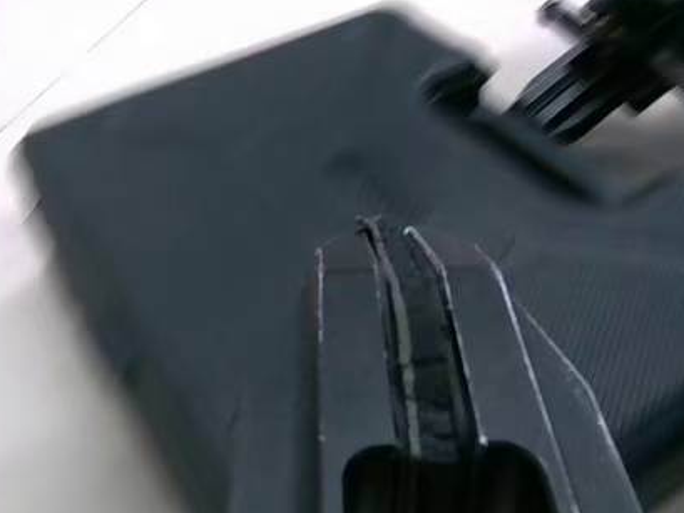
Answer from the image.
the point at <604, 254>/the point at <360, 79> farther from lens = point at <360, 79>
the point at <348, 284>/the point at <333, 152> farther from lens = point at <333, 152>
the point at <403, 182>/the point at <564, 405> farther from lens = point at <403, 182>
estimated depth of the point at <397, 35> (inches) = 10.6
